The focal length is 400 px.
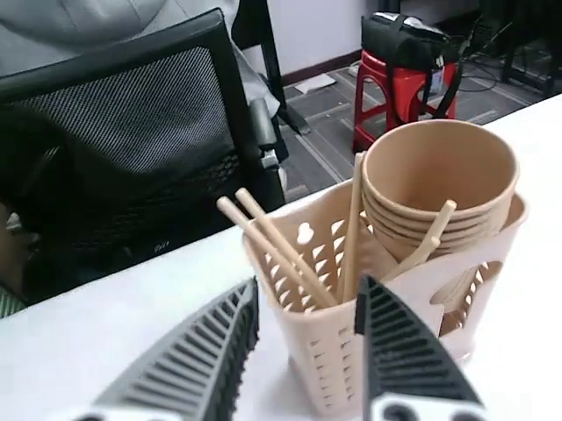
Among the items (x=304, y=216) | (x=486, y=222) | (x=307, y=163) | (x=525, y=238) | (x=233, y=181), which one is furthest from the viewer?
(x=307, y=163)

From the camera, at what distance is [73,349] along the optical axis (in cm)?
36.0

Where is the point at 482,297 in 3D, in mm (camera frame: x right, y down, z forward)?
(122, 54, 232)

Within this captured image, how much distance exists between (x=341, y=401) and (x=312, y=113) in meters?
1.75

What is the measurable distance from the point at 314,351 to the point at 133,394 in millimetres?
132

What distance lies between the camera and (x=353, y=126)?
179.2 centimetres

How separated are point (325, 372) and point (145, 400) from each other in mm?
158

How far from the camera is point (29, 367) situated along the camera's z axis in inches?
14.10

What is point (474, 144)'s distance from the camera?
7.94 inches

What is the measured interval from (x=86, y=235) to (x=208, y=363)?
0.64 meters

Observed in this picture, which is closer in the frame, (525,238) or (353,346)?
(353,346)

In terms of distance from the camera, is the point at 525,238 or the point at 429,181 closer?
the point at 429,181

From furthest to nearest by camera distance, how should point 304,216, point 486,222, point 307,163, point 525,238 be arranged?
1. point 307,163
2. point 525,238
3. point 304,216
4. point 486,222

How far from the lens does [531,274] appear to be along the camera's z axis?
0.31m

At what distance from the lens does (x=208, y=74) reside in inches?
20.69

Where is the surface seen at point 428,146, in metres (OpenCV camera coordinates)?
(0.084, -0.032, 0.215)

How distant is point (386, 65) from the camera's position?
1.40m

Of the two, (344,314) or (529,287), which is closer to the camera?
(344,314)

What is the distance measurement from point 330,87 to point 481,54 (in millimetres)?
781

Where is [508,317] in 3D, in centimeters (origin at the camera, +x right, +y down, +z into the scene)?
(17.2, 8.2, 29.2)

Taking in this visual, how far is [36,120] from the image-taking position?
0.49m

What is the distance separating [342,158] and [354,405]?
1457mm

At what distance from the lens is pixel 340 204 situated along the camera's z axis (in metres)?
0.23
